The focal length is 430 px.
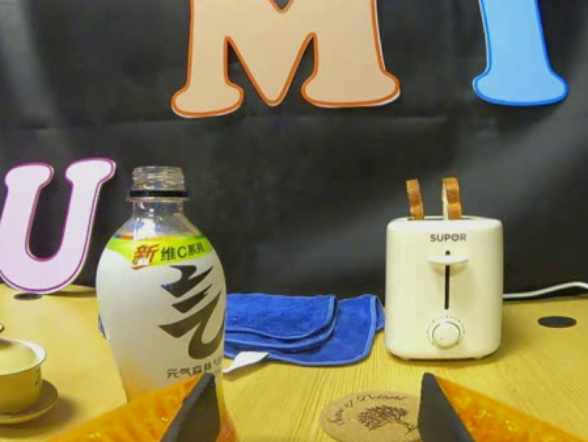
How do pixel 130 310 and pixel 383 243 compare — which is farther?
pixel 383 243

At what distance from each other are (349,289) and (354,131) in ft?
1.04

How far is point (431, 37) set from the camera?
0.67 metres

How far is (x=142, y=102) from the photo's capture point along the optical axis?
752mm

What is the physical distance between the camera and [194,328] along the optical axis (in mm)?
181

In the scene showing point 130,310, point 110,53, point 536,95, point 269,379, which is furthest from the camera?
point 110,53

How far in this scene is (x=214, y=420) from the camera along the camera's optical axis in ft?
0.45

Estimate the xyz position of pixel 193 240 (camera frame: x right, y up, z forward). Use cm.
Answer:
(-4.7, -1.1, 19.3)

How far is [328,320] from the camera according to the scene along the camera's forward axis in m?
0.55

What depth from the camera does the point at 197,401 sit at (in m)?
0.12

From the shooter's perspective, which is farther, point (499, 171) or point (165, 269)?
point (499, 171)

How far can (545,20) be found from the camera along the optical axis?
2.143 feet

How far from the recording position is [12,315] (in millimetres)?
570

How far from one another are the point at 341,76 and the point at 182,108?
0.921 feet

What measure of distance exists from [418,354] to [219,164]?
1.635 ft

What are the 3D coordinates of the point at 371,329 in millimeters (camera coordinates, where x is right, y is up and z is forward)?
(99, -163, 533)

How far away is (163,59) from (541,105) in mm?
730
